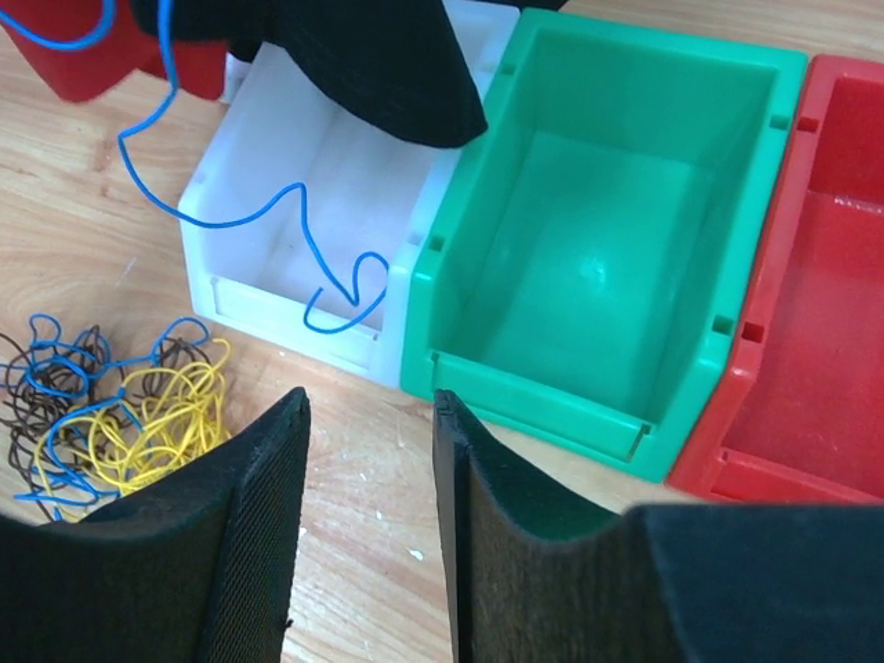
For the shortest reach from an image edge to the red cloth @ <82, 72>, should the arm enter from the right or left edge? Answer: left
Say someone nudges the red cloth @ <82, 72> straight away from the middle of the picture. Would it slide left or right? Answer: left
